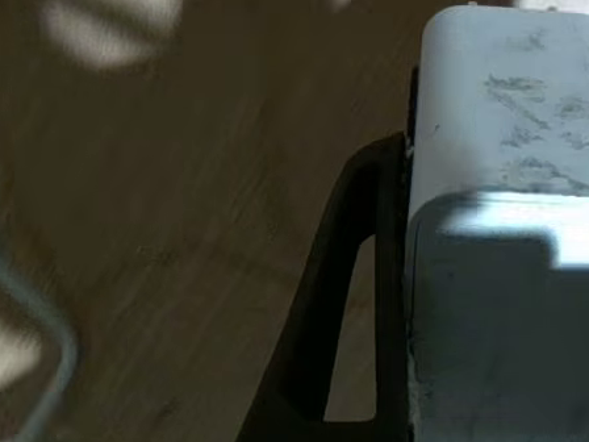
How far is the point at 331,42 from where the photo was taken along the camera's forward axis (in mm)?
182

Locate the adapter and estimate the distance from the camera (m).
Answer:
(534, 245), 0.089 m

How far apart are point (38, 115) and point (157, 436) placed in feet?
0.26

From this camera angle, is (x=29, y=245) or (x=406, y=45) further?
(x=29, y=245)

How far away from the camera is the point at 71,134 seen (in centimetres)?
20.3

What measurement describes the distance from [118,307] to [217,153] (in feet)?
0.15

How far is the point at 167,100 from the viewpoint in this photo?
0.20 meters

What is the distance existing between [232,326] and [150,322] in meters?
0.02

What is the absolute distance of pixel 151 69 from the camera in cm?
19.4

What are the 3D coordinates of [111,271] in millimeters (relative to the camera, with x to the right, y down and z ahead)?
(-41, 12, 209)

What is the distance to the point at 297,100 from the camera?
0.19 meters

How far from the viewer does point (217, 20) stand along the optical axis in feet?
0.62

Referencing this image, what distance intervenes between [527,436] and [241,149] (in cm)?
10.6

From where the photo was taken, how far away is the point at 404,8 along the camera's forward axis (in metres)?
0.18

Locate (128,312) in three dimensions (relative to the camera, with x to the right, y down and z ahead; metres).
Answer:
(-0.038, 0.021, 0.210)

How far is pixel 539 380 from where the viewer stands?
0.10m
